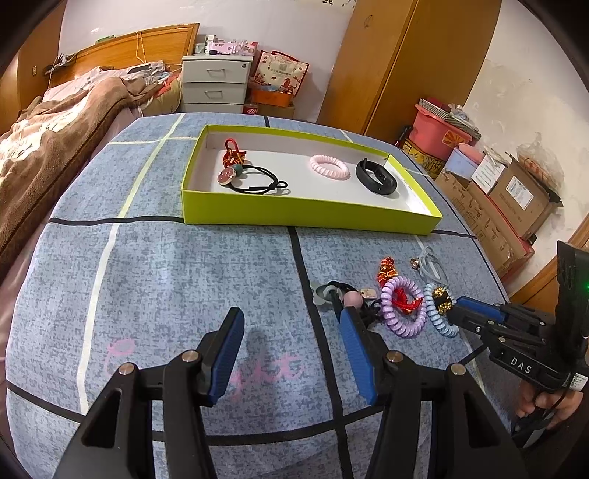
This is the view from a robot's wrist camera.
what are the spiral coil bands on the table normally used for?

tying up hair

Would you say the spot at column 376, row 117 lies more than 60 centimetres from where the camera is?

Yep.

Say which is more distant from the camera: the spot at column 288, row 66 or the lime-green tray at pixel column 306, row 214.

The spot at column 288, row 66.

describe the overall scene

A table with a blue-grey, striped covering stands in a bedroom, holding a green-rimmed box and a loose group of hair ties. Black gripper fingers with blue pads reach in from the bottom and right, and a person's hand is visible at the lower right. Behind are a bed, a grey drawer unit, a wooden cabinet and stacked cardboard boxes.

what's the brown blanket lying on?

the bed

